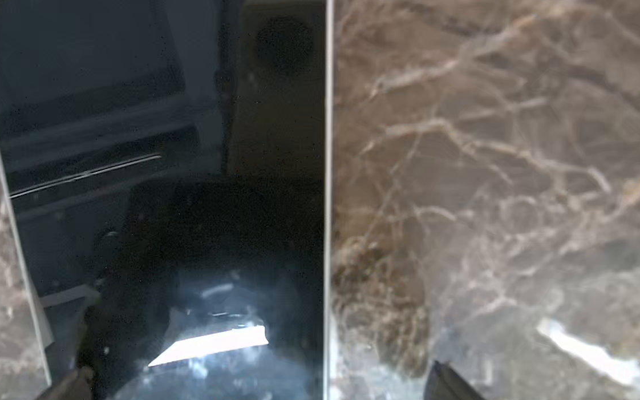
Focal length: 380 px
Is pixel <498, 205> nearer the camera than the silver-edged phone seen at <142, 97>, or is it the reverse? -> the silver-edged phone seen at <142, 97>
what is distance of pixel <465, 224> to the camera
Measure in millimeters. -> 97 millimeters
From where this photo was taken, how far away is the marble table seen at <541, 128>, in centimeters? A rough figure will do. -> 9 centimeters
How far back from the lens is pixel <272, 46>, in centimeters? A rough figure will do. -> 8 centimeters
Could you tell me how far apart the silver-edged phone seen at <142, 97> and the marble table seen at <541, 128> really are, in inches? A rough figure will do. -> 3 inches
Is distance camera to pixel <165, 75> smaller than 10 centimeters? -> yes
